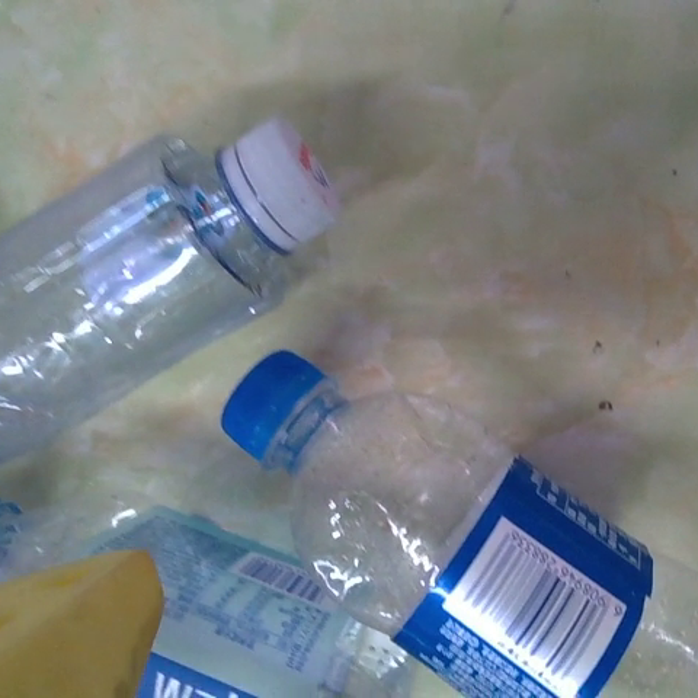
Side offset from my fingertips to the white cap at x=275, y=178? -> Left by 0.041m.
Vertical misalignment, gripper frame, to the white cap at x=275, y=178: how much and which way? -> Up by 0.052m.
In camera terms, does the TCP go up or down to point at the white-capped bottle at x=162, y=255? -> Up.
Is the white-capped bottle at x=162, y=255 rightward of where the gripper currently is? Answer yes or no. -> No.
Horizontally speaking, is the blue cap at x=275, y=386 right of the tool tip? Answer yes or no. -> No.
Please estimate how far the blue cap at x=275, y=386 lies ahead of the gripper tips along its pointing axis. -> 0.063m.
